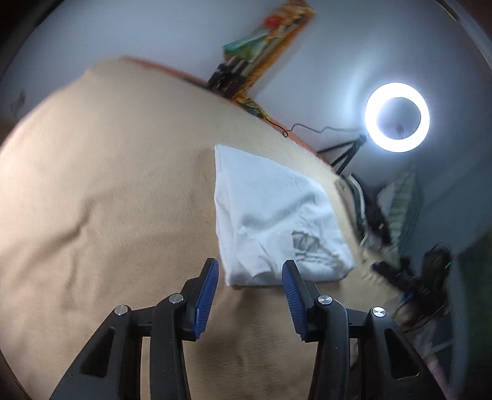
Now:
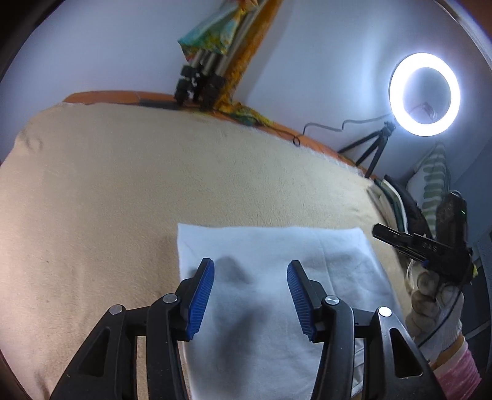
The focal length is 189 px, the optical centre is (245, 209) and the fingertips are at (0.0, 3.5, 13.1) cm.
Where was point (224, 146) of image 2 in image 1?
[239, 121]
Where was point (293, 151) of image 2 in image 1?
[282, 138]
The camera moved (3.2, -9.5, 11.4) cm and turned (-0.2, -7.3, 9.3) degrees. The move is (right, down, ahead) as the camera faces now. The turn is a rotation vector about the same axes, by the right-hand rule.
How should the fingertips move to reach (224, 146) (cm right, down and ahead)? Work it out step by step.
Same point in image 1: (239, 121)
Lens distortion: too large to triangulate
Depth: about 24.8 cm
Right of the camera: about -2.8 cm
Down from the camera: about -8.8 cm
From the fingertips = (right, down, depth) - fingertips = (-2.8, -8.8, 24.8) - (0.0, 3.5, 13.1) = (-2.8, -12.3, 11.7) cm
Would closing now pinch that exact spot? no
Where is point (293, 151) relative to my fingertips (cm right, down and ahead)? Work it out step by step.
Same point in image 1: (282, 138)
Lens distortion: too large to triangulate
Depth: about 32.8 cm
Right of the camera: about 8.8 cm
Down from the camera: about -10.8 cm
From the fingertips = (right, down, depth) - fingertips = (8.8, -10.8, 32.8) - (0.0, 3.5, 13.1) = (8.8, -14.3, 19.7) cm
Would closing now pinch that exact spot? no
